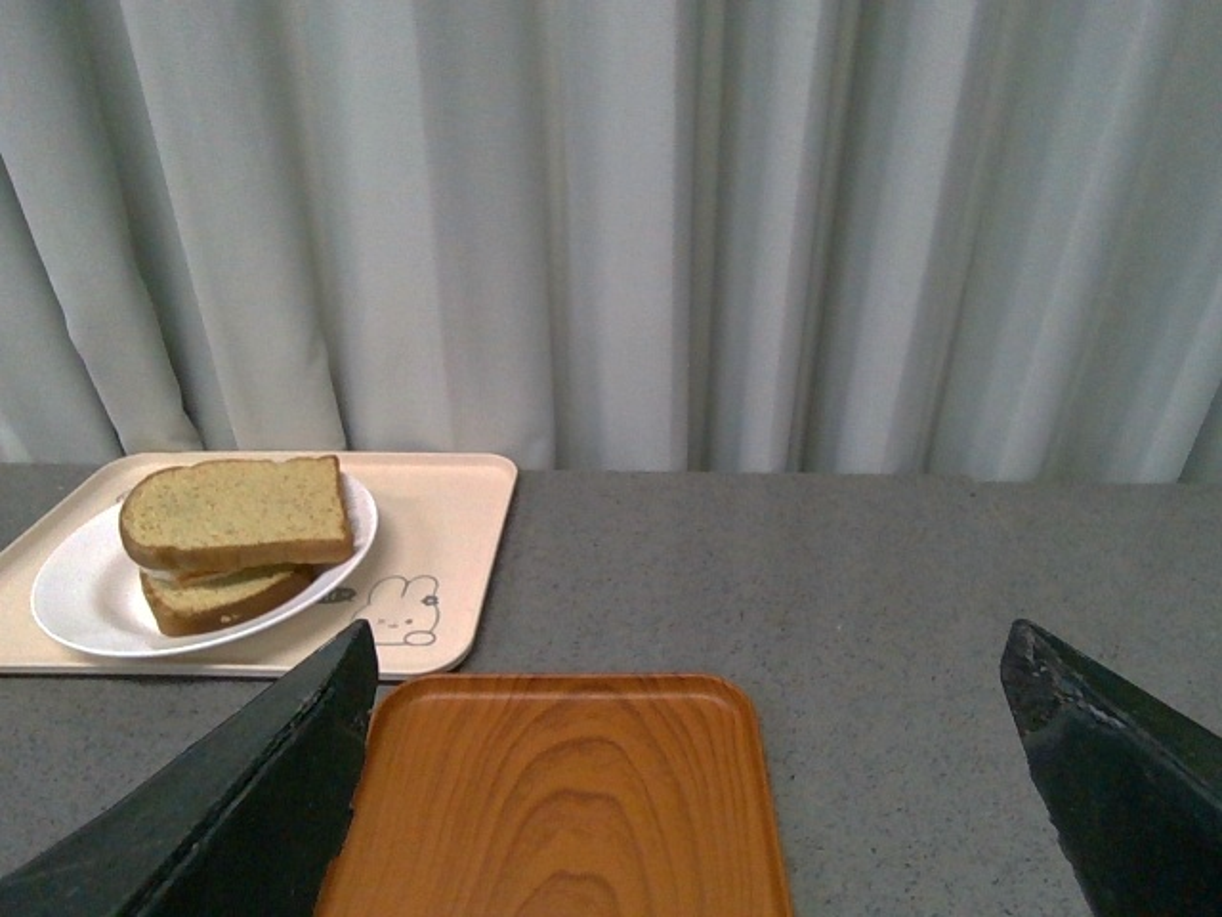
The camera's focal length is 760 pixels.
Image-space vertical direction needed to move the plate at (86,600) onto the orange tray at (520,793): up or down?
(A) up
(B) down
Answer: (B)
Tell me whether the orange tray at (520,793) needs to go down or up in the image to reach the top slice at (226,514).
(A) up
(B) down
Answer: (A)
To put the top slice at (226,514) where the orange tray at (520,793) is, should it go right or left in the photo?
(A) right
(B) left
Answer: (A)
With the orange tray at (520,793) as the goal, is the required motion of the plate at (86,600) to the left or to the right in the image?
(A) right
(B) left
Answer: (A)
